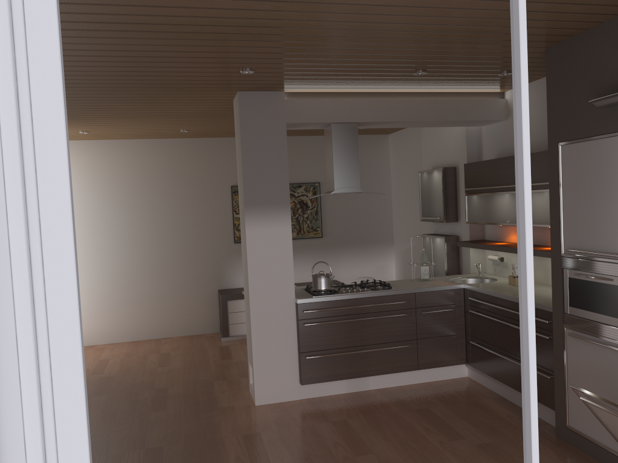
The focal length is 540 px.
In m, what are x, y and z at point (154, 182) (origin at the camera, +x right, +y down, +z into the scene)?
(-2.08, -0.66, 7.20)

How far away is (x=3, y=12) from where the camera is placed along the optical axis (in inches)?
39.4

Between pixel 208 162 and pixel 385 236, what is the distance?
280 cm

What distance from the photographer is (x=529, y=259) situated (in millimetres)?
1312

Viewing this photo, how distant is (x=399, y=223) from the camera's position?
25.5ft

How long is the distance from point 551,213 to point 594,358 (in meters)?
0.98

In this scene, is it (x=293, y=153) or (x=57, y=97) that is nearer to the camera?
(x=57, y=97)

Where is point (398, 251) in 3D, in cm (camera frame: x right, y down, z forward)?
(132, 29, 789)

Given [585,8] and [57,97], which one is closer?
[57,97]

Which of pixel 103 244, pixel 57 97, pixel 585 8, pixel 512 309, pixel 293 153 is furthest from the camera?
pixel 293 153

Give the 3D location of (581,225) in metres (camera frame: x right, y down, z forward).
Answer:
(1.75, -0.04, 3.43)

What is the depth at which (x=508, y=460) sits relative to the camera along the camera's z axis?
11.4ft

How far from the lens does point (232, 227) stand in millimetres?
7468

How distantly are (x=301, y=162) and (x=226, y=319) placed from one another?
2434 mm

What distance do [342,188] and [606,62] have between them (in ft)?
7.53

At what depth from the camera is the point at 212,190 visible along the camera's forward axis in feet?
24.2

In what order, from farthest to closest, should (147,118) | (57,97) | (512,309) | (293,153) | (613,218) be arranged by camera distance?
(293,153)
(147,118)
(512,309)
(613,218)
(57,97)

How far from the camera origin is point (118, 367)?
6.00 m

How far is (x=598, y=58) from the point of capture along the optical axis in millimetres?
3201

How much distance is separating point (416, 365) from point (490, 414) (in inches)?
33.3

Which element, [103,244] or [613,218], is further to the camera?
[103,244]

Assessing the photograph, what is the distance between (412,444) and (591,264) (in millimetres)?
1709

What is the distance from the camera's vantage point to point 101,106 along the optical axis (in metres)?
4.86
